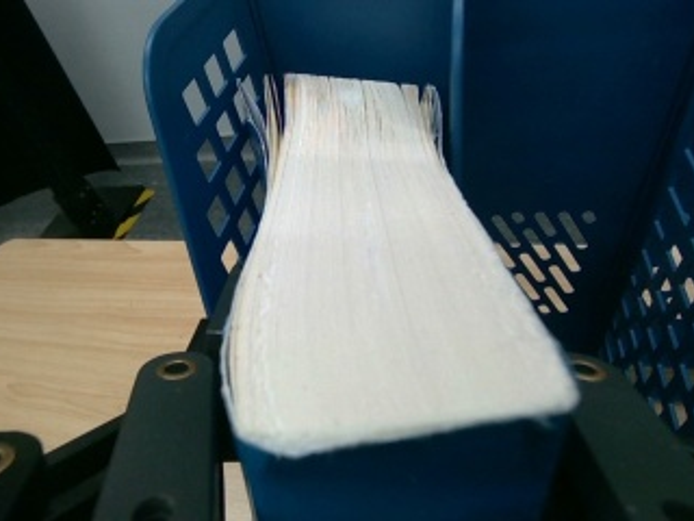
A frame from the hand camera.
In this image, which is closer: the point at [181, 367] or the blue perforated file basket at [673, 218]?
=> The point at [181, 367]
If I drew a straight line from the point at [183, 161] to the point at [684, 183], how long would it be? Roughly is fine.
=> 18 cm
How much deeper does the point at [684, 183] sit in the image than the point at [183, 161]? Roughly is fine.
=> 4 cm
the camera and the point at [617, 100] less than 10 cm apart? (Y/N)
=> N
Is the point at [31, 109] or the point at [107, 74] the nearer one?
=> The point at [31, 109]
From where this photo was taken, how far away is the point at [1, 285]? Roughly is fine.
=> 49 cm
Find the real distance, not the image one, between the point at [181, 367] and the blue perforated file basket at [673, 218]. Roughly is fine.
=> 20 cm
